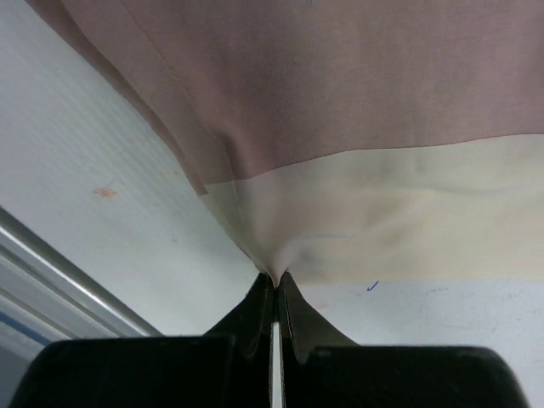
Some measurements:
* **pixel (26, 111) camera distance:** 11.6 cm
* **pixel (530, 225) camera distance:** 13.6 cm
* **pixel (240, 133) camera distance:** 11.4 cm
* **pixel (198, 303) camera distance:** 18.7 cm
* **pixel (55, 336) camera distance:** 21.1 cm
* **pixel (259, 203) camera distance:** 13.1 cm
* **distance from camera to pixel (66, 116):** 11.7 cm
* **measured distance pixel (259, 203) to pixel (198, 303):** 8.7 cm
